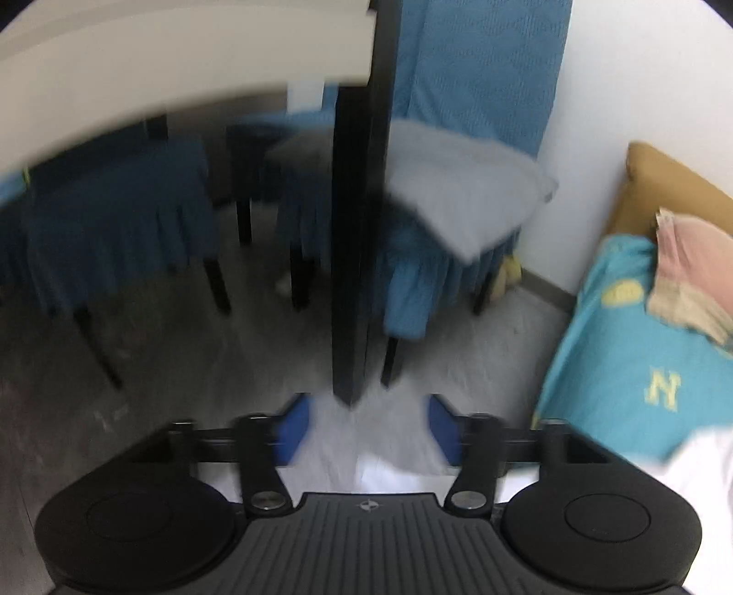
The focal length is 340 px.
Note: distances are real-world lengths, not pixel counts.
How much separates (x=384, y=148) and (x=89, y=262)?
53.5 centimetres

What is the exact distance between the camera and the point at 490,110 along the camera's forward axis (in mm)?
588

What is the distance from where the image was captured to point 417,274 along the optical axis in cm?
52.6

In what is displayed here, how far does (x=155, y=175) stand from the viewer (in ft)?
1.61

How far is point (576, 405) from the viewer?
0.28 meters

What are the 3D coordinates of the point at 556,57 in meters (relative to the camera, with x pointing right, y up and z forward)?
(0.365, 0.511, 0.442)

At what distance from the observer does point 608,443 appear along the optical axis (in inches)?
8.46

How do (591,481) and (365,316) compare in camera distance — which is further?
(365,316)

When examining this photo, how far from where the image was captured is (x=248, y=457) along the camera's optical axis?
76 millimetres

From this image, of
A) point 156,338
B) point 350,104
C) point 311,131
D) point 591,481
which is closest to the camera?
point 591,481

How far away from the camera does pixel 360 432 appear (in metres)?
0.63

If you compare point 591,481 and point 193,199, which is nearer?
point 591,481

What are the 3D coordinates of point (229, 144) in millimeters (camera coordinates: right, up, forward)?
(-370, 460, 762)

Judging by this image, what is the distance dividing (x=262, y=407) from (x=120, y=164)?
1.782 feet

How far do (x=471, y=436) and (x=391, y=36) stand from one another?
0.35 m

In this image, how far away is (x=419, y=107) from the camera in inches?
27.31

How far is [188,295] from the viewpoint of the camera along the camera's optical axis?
855 mm

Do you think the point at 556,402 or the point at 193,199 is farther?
the point at 193,199

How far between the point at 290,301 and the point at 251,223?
1.526 feet

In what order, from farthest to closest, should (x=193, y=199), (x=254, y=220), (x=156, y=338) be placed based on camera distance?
(x=254, y=220) → (x=156, y=338) → (x=193, y=199)

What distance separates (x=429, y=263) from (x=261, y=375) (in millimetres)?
427

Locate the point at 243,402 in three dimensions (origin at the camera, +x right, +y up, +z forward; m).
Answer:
(-0.261, -0.171, 0.654)

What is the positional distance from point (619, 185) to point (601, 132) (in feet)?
0.46
